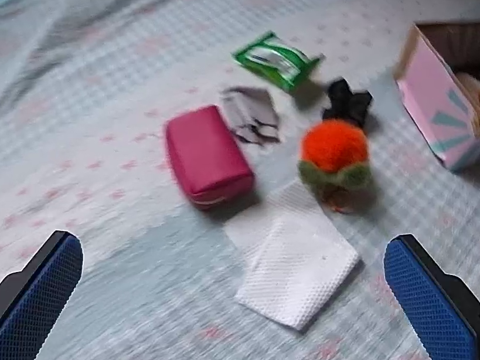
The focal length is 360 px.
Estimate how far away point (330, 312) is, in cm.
30.1
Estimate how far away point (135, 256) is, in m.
0.33
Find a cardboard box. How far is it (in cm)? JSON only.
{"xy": [447, 114], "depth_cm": 38.6}
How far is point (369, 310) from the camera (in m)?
0.30
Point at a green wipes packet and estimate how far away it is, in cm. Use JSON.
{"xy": [281, 64], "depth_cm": 45.0}
